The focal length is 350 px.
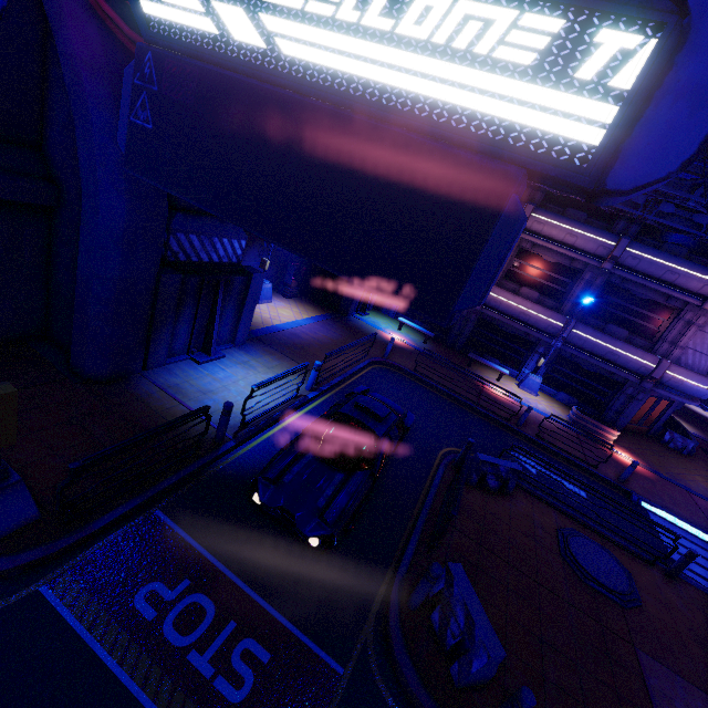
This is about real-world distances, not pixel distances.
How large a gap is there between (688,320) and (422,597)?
21008 mm

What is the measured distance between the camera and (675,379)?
725 inches

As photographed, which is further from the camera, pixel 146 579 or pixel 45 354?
pixel 45 354

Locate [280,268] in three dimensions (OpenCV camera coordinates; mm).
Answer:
(-4082, -4757, 19641)

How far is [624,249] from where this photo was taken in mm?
18062

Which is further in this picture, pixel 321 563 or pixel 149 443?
pixel 149 443

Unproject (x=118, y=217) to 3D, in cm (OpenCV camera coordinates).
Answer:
(-478, -278, 720)

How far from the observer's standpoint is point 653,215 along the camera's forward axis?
15.6 m

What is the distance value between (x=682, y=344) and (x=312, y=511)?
21.9 m

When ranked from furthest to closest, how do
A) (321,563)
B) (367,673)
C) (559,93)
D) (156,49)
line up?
(321,563) → (367,673) → (156,49) → (559,93)

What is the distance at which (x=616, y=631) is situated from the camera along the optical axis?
7.71m

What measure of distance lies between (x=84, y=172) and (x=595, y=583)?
47.9 ft

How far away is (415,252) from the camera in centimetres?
177

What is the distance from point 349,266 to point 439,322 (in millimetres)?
578

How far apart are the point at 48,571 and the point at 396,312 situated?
71.5 feet

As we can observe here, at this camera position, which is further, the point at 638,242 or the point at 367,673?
the point at 638,242

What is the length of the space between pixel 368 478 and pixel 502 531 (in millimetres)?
4345

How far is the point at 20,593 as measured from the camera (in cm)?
480

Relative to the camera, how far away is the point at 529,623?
23.2 ft

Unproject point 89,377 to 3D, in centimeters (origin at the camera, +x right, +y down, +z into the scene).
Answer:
(-639, 57, 853)

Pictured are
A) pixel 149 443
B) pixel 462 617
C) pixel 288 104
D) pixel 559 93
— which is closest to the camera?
pixel 559 93

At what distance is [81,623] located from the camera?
476 cm

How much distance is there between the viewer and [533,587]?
7.92 m
